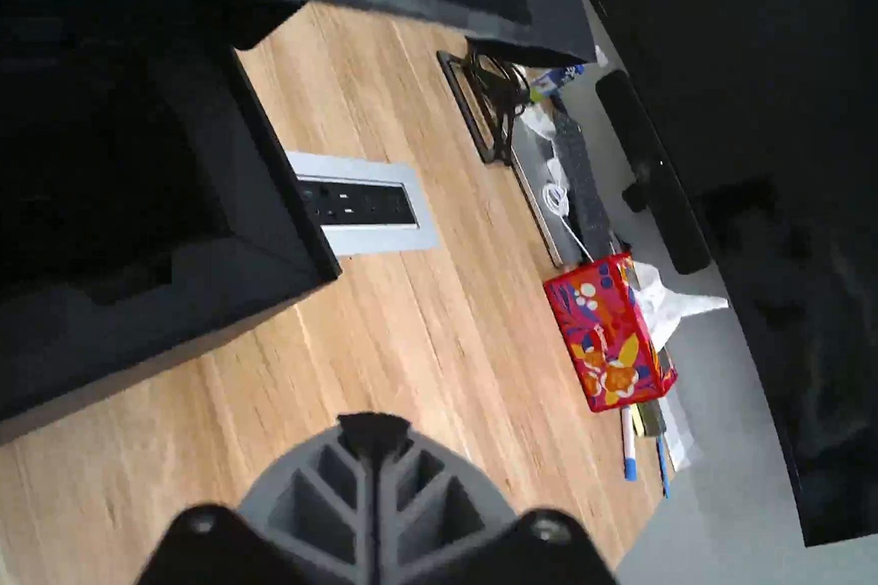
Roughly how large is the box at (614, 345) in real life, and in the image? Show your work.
True size ≈ 22.3 cm
Edges: (583, 266), (637, 401)
Size in pixels = √((637 − 583)² + (401 − 266)²) = 145 px
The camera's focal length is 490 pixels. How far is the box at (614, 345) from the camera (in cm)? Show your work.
Depth = focal length × true size ÷ size in pixels = 490 × 22.3 ÷ 145 = 75.4 cm
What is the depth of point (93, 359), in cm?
18.6
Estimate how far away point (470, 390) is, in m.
0.577
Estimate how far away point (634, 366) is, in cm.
71.4
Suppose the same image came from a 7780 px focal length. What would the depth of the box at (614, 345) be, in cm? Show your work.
Depth = focal length × true size ÷ size in pixels = 7780 × 22.3 ÷ 145 = 1196.5 cm
